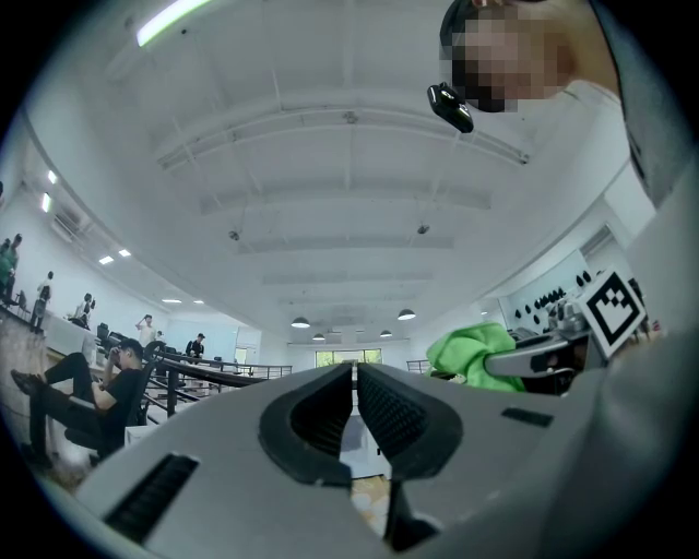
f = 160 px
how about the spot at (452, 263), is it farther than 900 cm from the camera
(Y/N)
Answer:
N
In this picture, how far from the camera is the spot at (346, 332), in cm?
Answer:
644.6
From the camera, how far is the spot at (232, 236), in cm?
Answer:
219.0
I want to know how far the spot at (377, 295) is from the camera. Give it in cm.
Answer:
559.0
